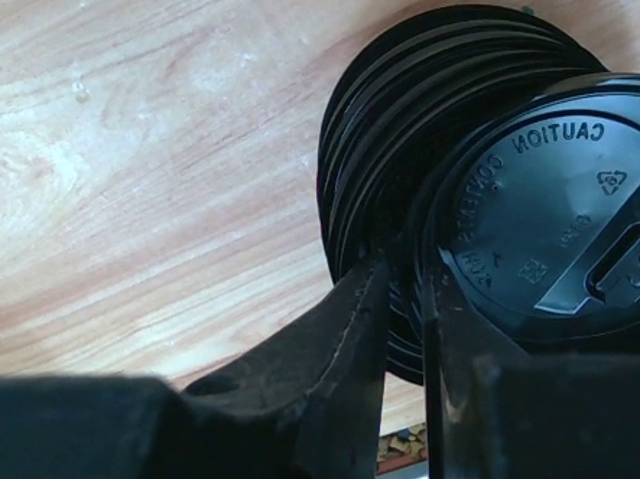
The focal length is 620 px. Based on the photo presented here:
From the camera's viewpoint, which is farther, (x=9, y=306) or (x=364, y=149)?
(x=9, y=306)

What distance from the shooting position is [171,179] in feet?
0.757

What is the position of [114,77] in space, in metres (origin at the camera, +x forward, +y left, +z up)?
(0.213, 0.066, 0.053)

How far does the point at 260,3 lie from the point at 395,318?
107 millimetres

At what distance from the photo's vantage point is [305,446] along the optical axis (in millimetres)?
68

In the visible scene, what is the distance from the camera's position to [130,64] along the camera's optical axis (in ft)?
0.688

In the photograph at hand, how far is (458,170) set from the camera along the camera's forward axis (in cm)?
13.9

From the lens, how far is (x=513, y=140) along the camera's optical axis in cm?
13.5

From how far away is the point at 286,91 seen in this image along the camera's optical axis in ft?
0.678

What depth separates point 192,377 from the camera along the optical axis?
0.281 m

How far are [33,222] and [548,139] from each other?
7.60 inches

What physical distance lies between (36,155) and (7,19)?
1.83 inches

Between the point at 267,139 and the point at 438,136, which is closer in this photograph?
the point at 438,136

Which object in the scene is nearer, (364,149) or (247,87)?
(364,149)

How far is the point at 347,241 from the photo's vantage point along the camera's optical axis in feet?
0.511

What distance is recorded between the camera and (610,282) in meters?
0.151

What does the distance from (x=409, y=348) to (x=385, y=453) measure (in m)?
0.179

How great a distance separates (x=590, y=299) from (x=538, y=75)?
0.060m

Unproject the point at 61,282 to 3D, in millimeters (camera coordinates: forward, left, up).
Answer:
(262, 98, -16)

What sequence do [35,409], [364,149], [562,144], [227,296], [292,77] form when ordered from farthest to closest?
[227,296], [292,77], [364,149], [562,144], [35,409]

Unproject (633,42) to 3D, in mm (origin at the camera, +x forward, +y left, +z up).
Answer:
(180, -100, 63)

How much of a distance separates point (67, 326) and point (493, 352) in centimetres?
22.6

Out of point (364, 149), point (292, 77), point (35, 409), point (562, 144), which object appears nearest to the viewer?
point (35, 409)
